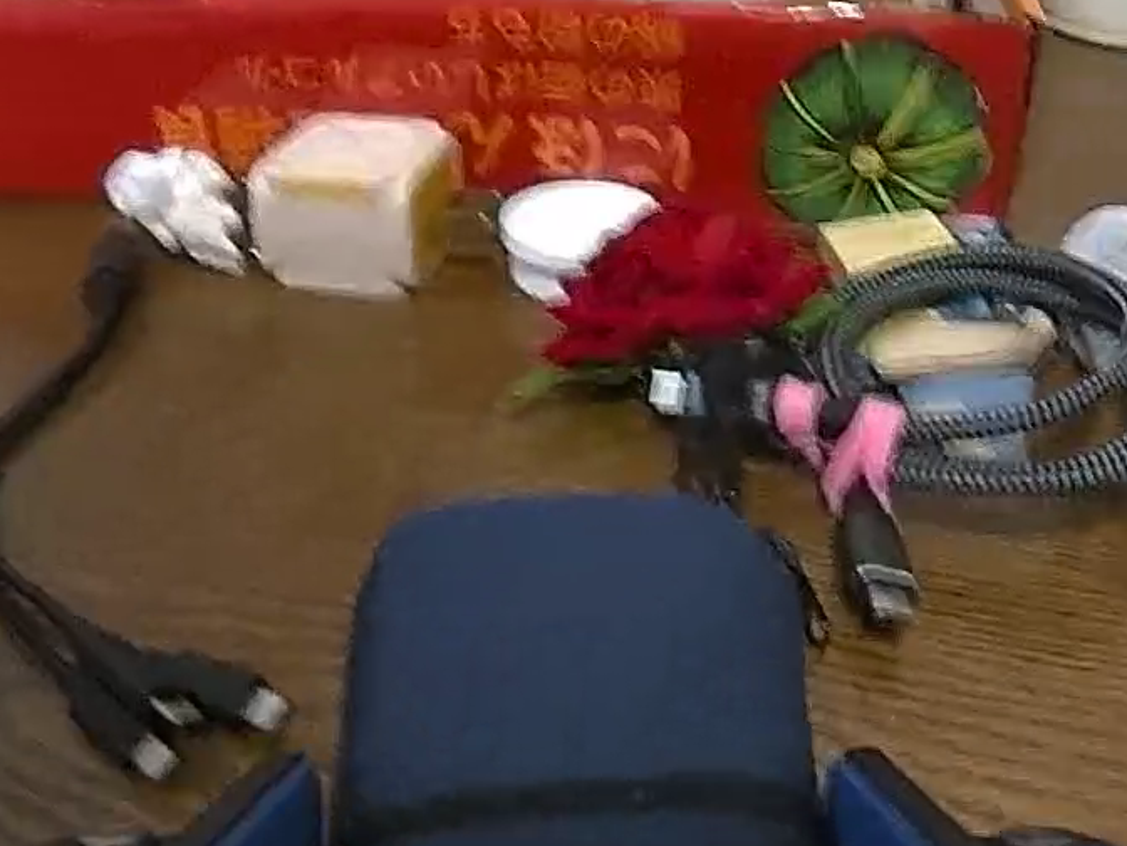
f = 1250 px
Question: If the true camera distance of the red flower @ (690, 279) were mistakenly recorded as the distance of the dark blue pouch @ (581, 702), would the recorded value for the dark blue pouch @ (581, 702) be too low or too high?
Answer: too high

Question: A robot ignoring depth compares the image sizes of the dark blue pouch @ (581, 702) and the red flower @ (690, 279). Would it underestimate or overestimate the true size of the dark blue pouch @ (581, 702) relative to the red flower @ (690, 279)?
Answer: overestimate

